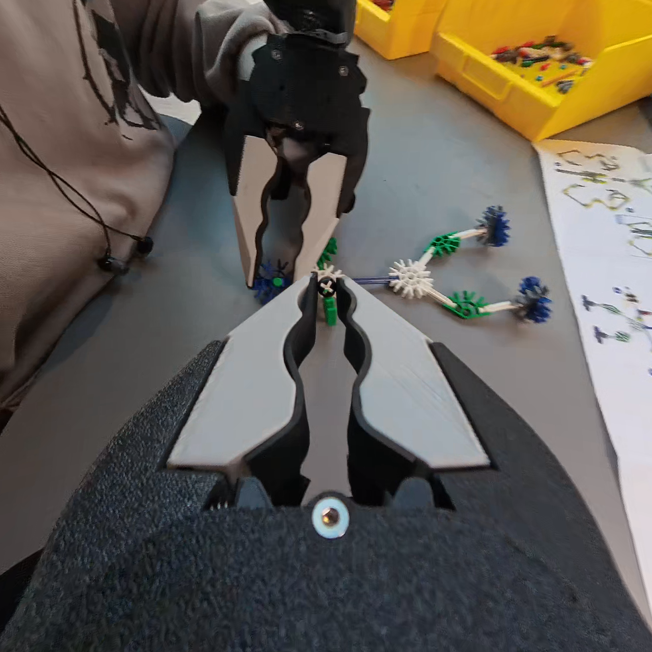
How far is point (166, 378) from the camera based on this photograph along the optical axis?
229 millimetres

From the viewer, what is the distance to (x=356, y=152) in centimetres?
21.2

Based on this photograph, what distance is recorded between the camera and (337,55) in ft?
0.642

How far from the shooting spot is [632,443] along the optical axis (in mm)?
223

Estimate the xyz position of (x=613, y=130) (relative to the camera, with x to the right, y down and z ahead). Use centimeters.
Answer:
(37.6, -25.7, 40.3)

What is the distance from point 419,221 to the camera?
1.022ft

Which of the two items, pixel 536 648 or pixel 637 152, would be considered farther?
pixel 637 152

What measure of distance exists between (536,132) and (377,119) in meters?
0.188

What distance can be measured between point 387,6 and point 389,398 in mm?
743

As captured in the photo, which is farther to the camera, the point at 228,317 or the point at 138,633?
the point at 228,317

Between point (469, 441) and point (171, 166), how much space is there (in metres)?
0.364

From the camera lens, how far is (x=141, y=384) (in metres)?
0.226

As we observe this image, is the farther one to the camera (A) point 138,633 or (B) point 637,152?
(B) point 637,152

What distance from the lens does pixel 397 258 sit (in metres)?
0.289

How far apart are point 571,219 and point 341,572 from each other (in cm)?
40.0

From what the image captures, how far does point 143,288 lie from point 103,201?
0.236ft

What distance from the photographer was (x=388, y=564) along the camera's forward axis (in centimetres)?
4.8

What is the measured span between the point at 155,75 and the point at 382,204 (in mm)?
291

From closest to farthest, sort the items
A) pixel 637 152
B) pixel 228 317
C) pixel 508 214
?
1. pixel 228 317
2. pixel 508 214
3. pixel 637 152

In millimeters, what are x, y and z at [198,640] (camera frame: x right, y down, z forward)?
(-16, 39, 42)

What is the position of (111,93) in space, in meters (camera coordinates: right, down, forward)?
(-0.176, -0.192, 0.258)

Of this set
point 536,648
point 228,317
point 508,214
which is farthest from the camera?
point 508,214

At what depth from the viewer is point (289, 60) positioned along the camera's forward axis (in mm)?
195
